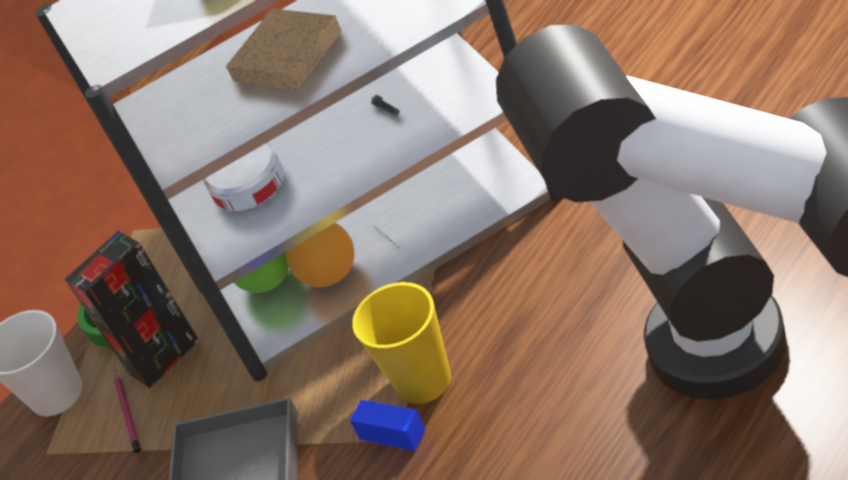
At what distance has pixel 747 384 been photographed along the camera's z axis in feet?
4.80

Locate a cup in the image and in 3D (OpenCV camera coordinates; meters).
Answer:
[47,373], at (-0.418, 0.148, 1.677)

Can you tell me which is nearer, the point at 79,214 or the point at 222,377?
the point at 222,377

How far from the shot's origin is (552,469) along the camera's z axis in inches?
58.21

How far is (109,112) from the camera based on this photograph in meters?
1.40

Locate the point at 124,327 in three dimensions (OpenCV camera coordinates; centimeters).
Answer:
(-32.8, 9.6, 165.4)

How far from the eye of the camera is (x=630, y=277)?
162.1 cm

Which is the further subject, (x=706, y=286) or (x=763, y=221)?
(x=763, y=221)

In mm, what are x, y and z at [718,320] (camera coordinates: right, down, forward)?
(275, 75, 1410)

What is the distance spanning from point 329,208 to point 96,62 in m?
0.31

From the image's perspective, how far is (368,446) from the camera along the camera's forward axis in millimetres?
1565

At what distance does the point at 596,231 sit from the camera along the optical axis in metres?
1.68

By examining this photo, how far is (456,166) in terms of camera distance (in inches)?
70.89

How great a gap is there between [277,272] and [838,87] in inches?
26.55

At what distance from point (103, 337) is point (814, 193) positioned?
89.6 cm

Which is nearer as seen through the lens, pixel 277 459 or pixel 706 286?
pixel 706 286

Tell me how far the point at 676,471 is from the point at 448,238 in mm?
418

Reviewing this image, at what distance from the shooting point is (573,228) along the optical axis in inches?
66.77

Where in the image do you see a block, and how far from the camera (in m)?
(388, 425), 1.529 m
